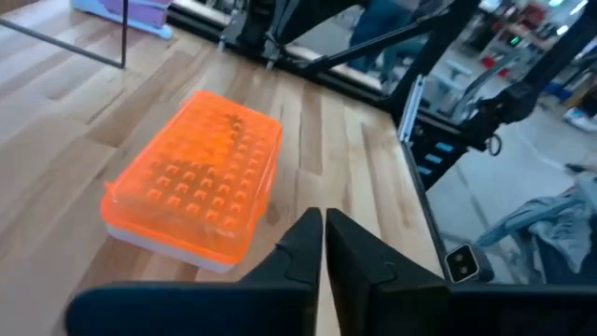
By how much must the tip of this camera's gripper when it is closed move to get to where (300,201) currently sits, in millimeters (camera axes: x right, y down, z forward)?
(-10, 22, 305)

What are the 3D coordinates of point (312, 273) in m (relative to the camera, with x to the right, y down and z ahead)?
(0.003, 0.021, 0.063)

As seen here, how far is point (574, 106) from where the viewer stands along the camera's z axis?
4.118 meters

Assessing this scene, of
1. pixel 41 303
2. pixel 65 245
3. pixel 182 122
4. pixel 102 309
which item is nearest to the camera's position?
pixel 102 309

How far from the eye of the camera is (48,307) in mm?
230

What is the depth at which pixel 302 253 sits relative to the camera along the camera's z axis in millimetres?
71

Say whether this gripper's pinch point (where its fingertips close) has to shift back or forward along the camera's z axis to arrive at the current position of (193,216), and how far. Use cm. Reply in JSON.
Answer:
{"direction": "forward", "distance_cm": 14.7}

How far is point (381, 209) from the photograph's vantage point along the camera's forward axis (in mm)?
469

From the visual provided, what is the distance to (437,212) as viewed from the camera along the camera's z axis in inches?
81.78

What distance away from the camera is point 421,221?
0.485 m

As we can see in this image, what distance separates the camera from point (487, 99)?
0.744 metres

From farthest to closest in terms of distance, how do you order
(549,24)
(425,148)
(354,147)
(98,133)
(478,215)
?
(549,24), (478,215), (425,148), (354,147), (98,133)

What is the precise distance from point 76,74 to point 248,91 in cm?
26.0

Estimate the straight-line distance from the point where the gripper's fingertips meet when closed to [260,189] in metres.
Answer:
0.214

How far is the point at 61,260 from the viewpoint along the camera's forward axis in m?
0.254

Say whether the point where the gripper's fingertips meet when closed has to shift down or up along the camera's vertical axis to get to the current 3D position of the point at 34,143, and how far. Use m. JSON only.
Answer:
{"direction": "up", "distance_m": 0.049}

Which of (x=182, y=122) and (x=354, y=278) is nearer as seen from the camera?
(x=354, y=278)

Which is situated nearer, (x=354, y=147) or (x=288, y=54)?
(x=354, y=147)

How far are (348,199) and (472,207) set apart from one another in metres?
2.238

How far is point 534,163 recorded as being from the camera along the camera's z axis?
3.472 m

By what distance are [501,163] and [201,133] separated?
3.538m

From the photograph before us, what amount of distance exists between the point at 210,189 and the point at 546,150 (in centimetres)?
490.0

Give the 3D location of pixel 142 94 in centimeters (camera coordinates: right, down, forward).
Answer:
(-23.3, -11.2, 44.2)

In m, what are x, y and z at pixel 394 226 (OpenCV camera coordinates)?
(0.140, 0.083, 0.451)

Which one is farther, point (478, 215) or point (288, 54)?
point (478, 215)

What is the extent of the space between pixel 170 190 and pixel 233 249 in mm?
76

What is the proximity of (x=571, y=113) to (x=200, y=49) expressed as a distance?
209.90 inches
